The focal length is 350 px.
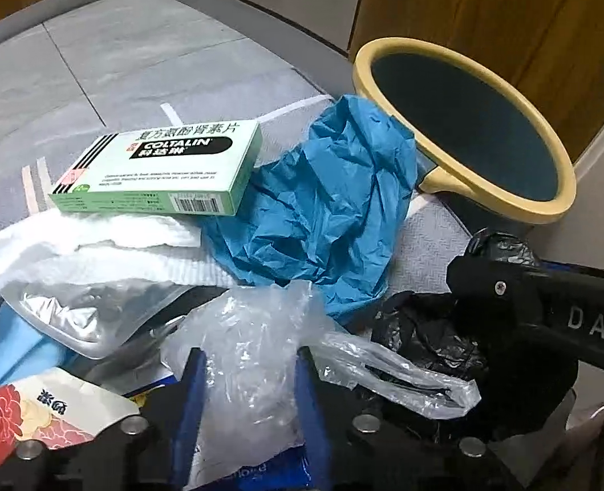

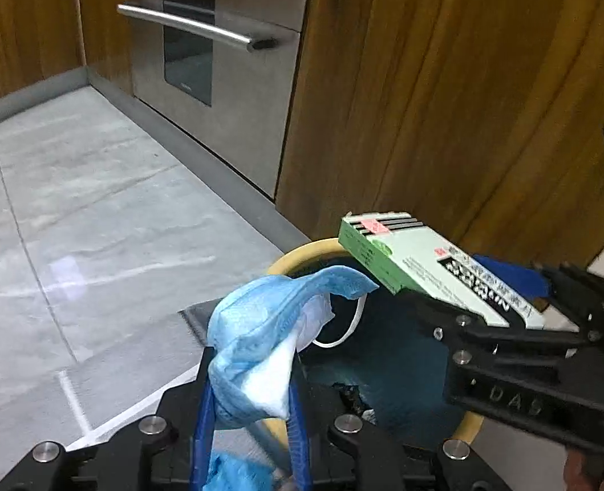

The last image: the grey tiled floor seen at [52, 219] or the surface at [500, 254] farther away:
The grey tiled floor seen at [52, 219].
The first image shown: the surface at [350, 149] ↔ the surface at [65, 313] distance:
0.158 m.
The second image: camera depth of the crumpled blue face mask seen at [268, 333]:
0.108 m.
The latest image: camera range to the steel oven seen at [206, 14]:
0.511 m.
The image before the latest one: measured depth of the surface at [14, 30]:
0.789 m.
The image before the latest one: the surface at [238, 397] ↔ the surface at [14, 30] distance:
1.506 m.
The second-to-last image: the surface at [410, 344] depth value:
0.135 m.
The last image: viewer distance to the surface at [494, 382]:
0.098 m.
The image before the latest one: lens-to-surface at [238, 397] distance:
0.113 m.
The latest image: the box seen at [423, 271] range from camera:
0.177 m.
